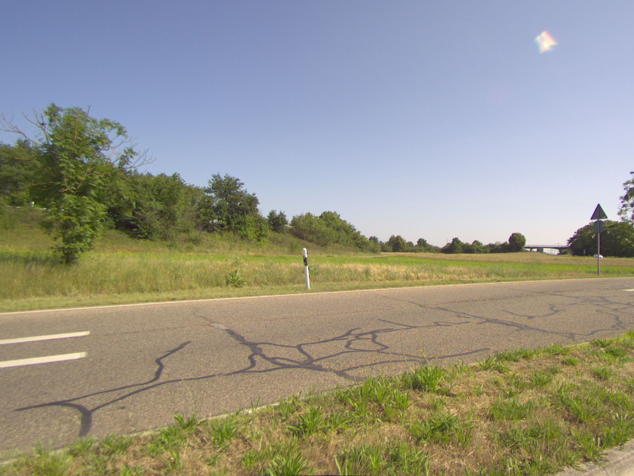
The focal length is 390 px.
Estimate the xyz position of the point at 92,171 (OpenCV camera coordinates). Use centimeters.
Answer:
(-672, -192, 1199)

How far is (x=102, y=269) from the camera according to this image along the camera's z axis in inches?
444

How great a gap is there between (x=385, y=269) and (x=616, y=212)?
20.9 metres

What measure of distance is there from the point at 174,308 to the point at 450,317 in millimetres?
5578

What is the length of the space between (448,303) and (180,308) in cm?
601

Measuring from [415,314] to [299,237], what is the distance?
57.0m

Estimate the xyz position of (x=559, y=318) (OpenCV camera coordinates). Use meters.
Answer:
(4.69, 1.50, 7.36)

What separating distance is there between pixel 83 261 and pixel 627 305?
48.3ft

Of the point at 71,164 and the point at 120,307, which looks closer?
the point at 120,307

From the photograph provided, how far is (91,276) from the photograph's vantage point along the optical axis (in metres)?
11.1

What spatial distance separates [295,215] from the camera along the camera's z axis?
233 feet

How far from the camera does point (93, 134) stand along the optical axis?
11799 millimetres

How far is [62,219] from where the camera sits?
11.2m

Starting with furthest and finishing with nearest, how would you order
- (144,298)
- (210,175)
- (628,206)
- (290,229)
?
(290,229) → (210,175) → (628,206) → (144,298)

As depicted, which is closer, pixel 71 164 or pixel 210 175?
pixel 71 164

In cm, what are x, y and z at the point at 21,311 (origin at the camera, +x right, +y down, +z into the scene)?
(-560, 134, 761)

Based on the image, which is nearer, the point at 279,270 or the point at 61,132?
the point at 61,132

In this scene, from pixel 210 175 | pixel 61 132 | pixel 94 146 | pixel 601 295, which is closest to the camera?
pixel 601 295

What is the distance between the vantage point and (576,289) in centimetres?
1145

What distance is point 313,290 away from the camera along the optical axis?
10972mm

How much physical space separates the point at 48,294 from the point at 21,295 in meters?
0.55

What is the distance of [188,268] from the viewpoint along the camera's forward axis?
13053 millimetres

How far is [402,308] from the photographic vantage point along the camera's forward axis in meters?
8.31
